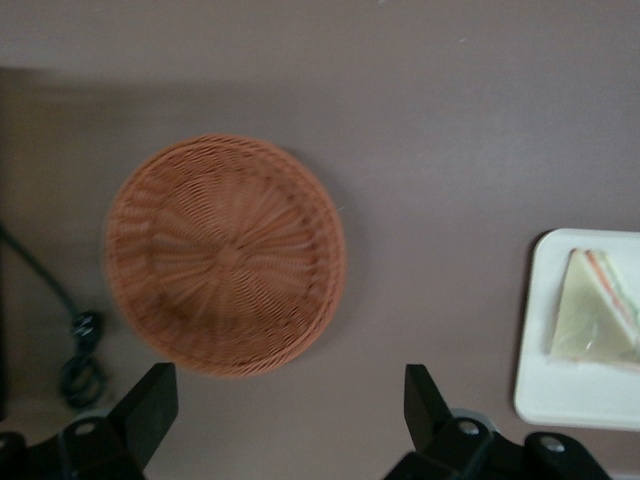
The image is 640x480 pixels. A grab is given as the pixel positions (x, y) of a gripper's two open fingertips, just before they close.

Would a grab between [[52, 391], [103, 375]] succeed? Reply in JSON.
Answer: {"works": true}

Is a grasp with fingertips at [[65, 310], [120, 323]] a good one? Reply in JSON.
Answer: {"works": false, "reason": "off_balance"}

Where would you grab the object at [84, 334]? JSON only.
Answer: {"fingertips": [[54, 361], [107, 362]]}

